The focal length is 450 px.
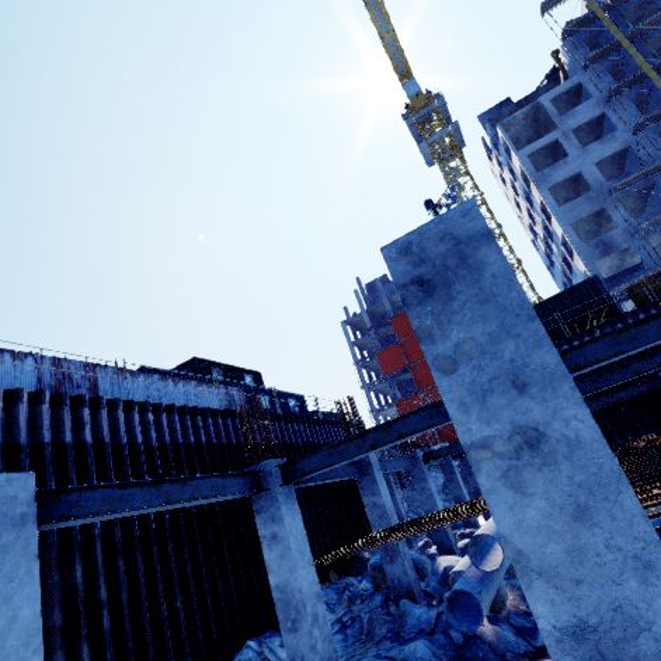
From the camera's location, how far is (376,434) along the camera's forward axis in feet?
26.2

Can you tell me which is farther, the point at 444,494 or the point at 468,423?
the point at 444,494

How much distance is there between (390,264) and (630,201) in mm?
46314

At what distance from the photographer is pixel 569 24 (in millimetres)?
40661

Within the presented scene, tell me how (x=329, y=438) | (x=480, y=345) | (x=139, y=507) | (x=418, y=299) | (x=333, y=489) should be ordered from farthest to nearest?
(x=329, y=438) → (x=333, y=489) → (x=139, y=507) → (x=418, y=299) → (x=480, y=345)

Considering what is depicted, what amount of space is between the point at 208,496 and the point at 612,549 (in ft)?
20.8

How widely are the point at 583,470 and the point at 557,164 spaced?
4528cm

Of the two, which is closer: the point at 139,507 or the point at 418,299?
the point at 418,299

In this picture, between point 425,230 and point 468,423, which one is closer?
point 468,423

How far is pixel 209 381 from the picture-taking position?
19.9 m

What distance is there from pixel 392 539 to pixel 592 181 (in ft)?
133

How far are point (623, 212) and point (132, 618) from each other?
139 feet

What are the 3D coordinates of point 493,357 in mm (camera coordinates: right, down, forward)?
(838, 138, 2327)

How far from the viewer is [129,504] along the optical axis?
5867 mm

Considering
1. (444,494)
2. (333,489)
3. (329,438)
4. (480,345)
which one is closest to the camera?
(480,345)

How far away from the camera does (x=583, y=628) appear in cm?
193

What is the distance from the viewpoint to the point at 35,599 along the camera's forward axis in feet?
13.9

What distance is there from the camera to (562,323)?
946 inches

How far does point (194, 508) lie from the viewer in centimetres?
1279

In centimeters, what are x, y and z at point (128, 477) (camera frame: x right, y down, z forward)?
(-506, 369, 1119)

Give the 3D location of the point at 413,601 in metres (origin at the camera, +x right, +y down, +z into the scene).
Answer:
(2.10, 6.91, 11.51)

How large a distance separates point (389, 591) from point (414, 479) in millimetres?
4865

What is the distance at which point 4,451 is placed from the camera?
911cm
